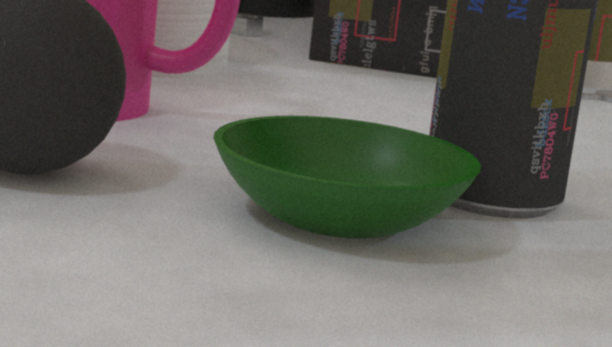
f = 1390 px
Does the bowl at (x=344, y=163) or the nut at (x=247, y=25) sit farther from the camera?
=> The nut
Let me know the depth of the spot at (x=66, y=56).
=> 18.0 inches
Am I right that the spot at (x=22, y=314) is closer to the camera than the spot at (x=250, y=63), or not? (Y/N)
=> Y
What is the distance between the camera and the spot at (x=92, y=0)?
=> 21.9 inches
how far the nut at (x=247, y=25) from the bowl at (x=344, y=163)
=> 12.1 inches
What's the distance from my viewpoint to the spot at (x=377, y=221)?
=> 17.4 inches
